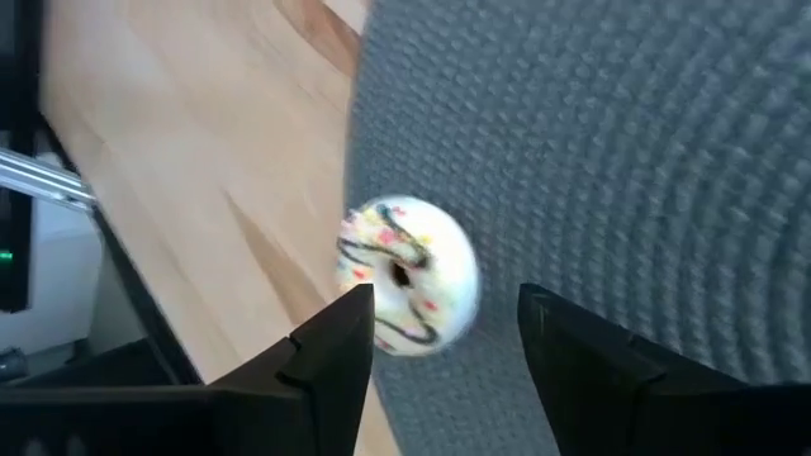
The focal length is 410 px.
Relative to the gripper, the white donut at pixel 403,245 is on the left.
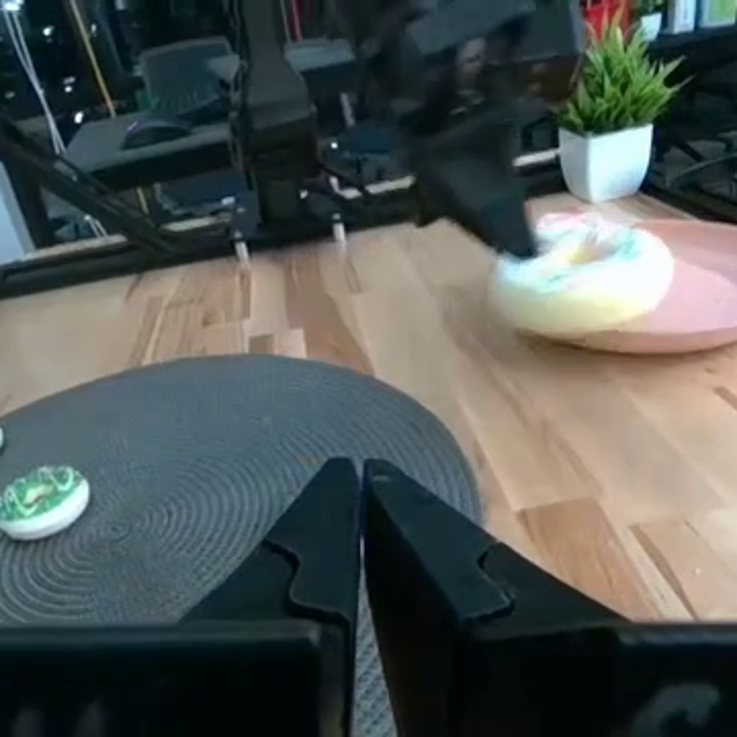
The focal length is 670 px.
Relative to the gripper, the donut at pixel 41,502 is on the left.
